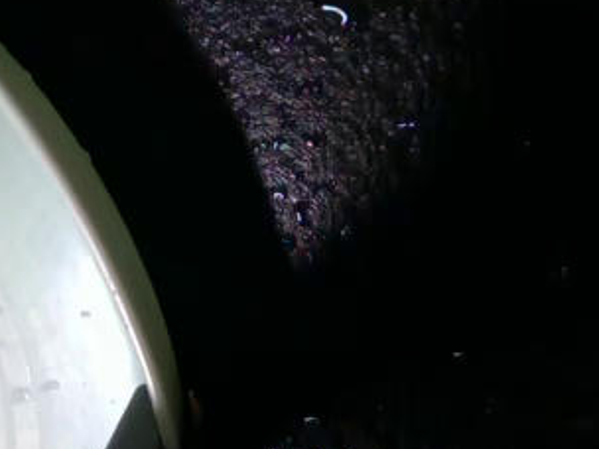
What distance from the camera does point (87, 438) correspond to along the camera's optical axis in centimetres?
10.4

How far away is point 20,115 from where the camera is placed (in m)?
0.09

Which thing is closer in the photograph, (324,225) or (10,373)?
(324,225)

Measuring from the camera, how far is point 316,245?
0.09m

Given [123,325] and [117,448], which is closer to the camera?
[117,448]

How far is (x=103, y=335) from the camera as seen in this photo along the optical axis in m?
0.10

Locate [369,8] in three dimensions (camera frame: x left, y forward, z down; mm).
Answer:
(-8, 76, -25)

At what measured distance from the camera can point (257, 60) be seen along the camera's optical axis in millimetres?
81

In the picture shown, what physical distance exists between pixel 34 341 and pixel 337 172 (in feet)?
0.19

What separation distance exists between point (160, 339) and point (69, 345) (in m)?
0.02

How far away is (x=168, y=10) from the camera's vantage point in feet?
0.27

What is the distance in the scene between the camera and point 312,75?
3.14 inches

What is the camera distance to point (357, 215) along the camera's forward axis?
0.08 metres

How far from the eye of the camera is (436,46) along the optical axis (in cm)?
7.6

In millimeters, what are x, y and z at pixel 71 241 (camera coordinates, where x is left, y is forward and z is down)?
(35, 95, 3)

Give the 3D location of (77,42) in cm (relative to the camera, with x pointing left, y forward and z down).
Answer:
(3.1, 8.5, -2.6)

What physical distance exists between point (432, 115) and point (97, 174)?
0.157ft

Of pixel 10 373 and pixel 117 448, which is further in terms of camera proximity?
pixel 10 373

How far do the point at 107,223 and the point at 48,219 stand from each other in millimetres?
11

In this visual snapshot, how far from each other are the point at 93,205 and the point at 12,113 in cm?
1.9

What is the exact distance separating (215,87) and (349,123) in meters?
0.02
